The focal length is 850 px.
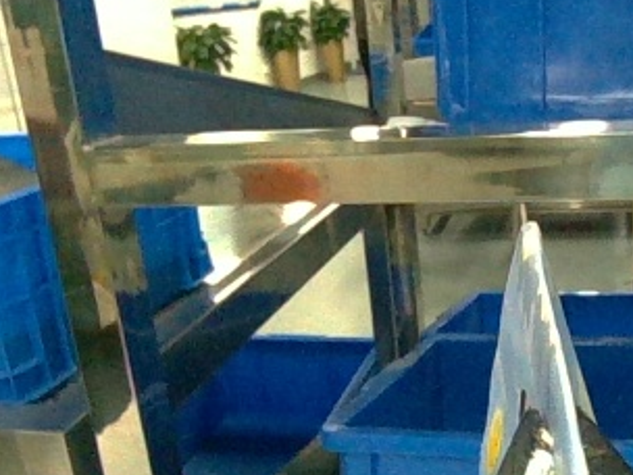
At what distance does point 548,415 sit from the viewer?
9.4 centimetres

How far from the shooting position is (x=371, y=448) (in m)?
0.626

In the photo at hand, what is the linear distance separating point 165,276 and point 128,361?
0.954ft

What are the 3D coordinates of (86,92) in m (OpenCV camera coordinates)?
(-0.136, -0.088, 0.547)

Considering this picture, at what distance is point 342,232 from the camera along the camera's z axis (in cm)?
114.7

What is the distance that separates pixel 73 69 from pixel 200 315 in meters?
0.324

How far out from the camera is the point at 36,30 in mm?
534

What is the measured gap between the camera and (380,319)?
1339 mm

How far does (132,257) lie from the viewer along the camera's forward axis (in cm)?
58.4

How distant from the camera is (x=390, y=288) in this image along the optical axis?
1.307 metres

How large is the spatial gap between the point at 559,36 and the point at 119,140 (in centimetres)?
37.8

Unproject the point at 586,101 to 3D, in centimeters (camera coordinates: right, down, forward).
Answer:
(23.3, -12.0, 70.9)

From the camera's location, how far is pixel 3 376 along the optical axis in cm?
69.8

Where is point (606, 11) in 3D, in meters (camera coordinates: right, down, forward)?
(0.245, -0.194, 0.688)

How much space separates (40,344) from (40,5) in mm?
298

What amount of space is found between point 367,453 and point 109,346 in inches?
7.83

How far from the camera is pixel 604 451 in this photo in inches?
3.32
